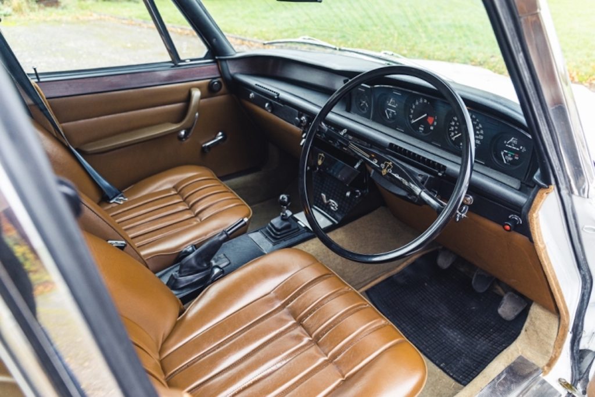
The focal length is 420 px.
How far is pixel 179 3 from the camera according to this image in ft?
7.22

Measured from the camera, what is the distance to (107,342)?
42 centimetres

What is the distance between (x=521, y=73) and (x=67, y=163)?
1571mm

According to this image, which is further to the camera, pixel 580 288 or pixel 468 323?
pixel 468 323

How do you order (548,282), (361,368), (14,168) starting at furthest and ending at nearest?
(548,282), (361,368), (14,168)

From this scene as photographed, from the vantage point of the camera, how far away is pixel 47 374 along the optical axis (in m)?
0.44

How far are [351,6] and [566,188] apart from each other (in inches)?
47.0

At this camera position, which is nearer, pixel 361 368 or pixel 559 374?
pixel 361 368

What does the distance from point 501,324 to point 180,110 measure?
6.12 feet

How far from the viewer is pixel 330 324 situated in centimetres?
118

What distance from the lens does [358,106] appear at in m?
1.72

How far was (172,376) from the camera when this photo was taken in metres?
1.08

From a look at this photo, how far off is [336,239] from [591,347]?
1.01 m

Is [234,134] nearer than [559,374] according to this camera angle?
No

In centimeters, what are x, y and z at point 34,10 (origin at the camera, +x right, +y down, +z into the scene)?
(-123, -88, 197)

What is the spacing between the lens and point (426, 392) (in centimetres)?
149

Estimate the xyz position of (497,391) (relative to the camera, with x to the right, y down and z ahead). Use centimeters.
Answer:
(63, 61, 133)

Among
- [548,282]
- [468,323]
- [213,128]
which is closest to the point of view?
[548,282]

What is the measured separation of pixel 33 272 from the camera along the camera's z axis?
40 cm

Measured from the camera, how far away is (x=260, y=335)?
1.16 m

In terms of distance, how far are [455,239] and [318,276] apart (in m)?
0.62

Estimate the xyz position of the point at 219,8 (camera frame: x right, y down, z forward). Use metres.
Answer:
(-0.42, -1.02, 2.28)

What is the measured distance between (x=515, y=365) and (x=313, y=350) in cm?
78
